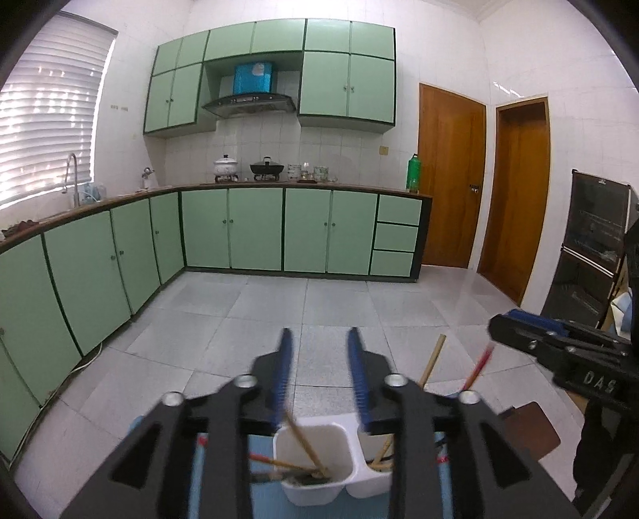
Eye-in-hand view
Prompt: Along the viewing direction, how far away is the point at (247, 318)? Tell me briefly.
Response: The point at (247, 318) sits 1.47 m from the camera.

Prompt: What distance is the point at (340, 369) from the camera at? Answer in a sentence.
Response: By my estimate, the point at (340, 369) is 1.13 m from the camera.

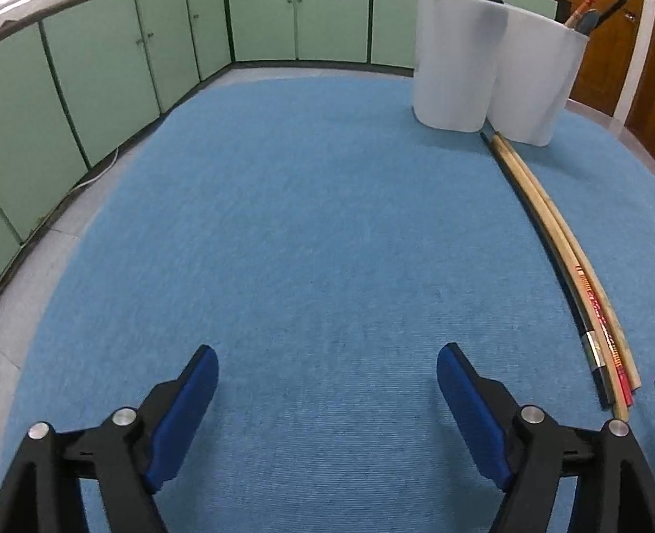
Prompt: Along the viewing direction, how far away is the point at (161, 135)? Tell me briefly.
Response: The point at (161, 135) sits 0.26 m from the camera.

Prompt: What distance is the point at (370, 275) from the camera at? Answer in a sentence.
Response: By my estimate, the point at (370, 275) is 0.16 m from the camera.

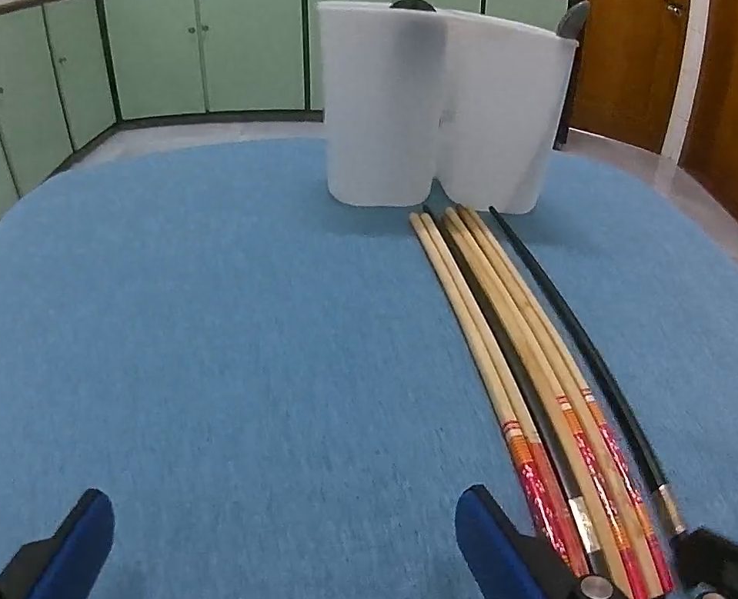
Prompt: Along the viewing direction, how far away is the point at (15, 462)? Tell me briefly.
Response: The point at (15, 462) sits 0.13 m from the camera.

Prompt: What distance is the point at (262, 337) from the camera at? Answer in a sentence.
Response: By my estimate, the point at (262, 337) is 0.19 m from the camera.

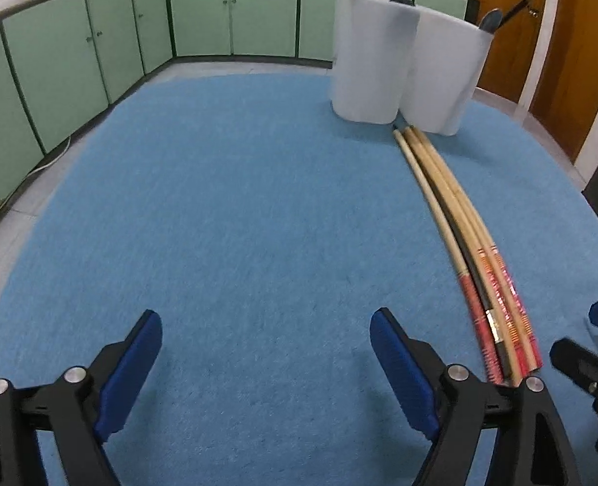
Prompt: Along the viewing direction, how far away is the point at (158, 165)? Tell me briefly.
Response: The point at (158, 165) sits 0.21 m from the camera.

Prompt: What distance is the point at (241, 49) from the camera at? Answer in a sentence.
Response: By my estimate, the point at (241, 49) is 1.79 m from the camera.

